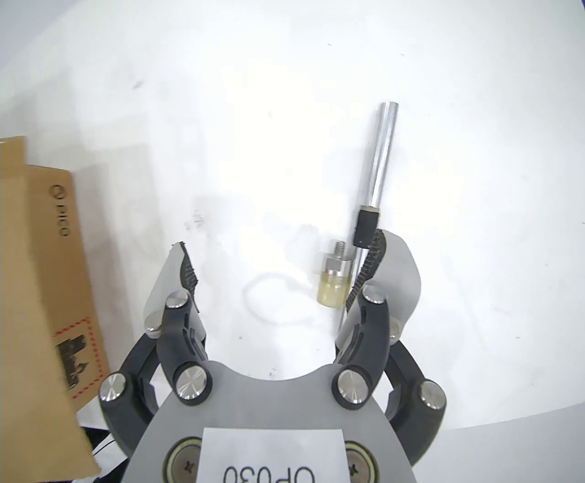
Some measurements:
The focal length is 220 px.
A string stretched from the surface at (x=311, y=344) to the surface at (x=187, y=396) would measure 8.0 in.
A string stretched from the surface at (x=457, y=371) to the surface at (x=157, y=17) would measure 19.1 in.
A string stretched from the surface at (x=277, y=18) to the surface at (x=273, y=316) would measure 11.6 in.
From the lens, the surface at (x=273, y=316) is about 9.3 in away.
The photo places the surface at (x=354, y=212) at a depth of 8.1 in.
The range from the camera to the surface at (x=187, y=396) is 2.1 in.
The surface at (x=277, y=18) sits 7.7 in from the camera.
